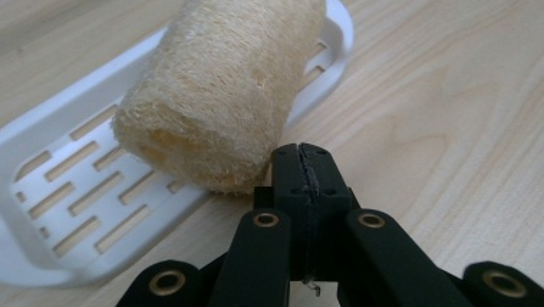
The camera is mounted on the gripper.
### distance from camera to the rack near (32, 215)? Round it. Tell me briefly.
About 11 centimeters from the camera.

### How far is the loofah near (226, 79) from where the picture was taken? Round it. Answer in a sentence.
The loofah near (226, 79) sits about 9 centimeters away.

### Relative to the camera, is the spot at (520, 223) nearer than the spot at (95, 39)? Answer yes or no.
Yes.

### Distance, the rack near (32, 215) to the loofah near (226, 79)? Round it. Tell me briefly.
Roughly 9 centimeters in a straight line.

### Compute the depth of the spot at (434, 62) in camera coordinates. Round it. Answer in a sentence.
It's roughly 15 centimeters from the lens.

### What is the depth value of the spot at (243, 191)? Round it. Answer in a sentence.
I'd estimate 11 centimeters.

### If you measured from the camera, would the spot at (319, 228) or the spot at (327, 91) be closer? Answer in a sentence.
The spot at (319, 228) is closest.

